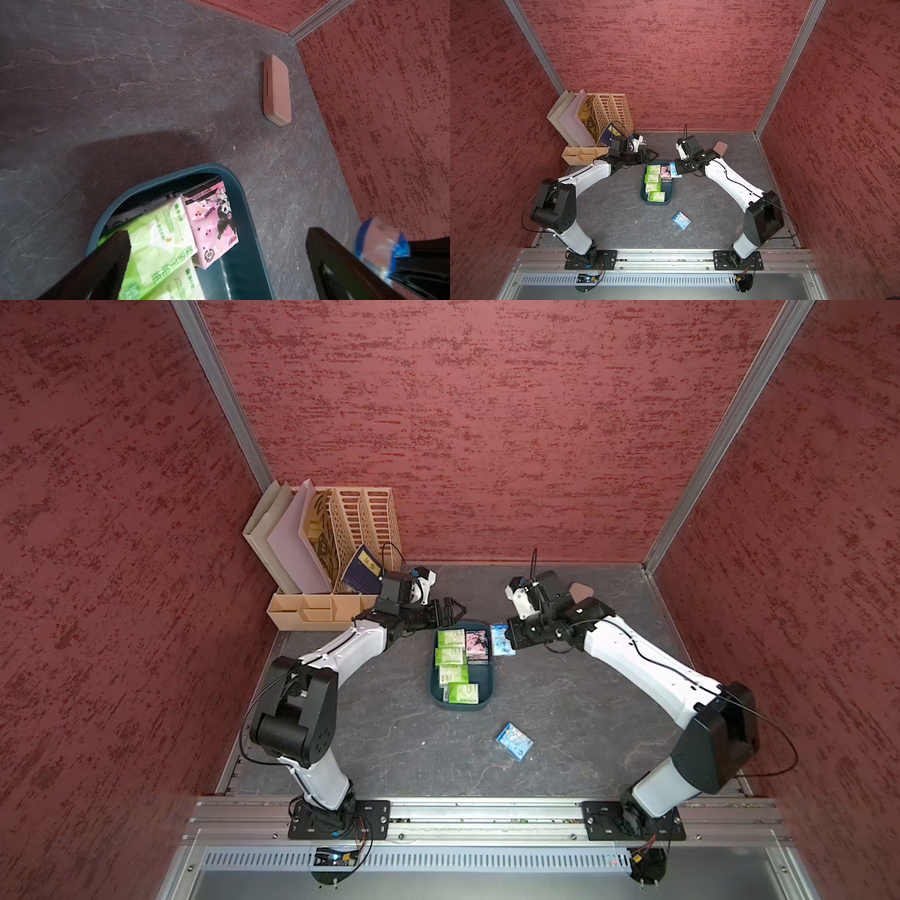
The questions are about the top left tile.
The camera is separated from the pink case at (276, 91) by 43 centimeters.
Measured along its longest side, the pink case at (276, 91) is about 17 centimeters.
